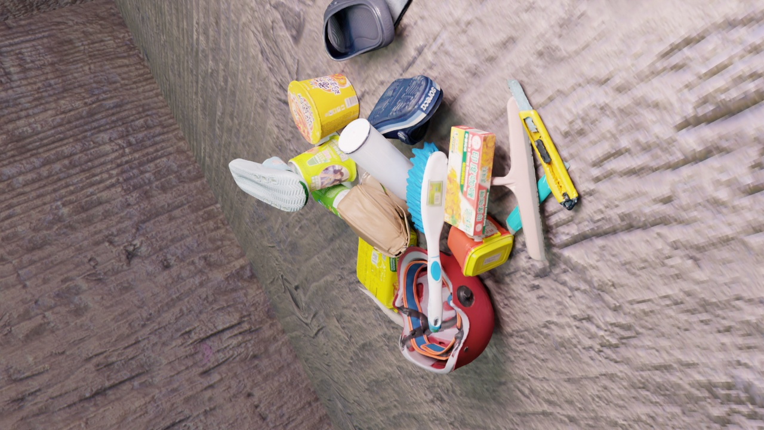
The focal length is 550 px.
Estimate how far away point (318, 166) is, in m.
1.149
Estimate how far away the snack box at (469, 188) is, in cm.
84.1
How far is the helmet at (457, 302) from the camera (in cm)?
104.8
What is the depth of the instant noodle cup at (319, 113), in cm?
117.7
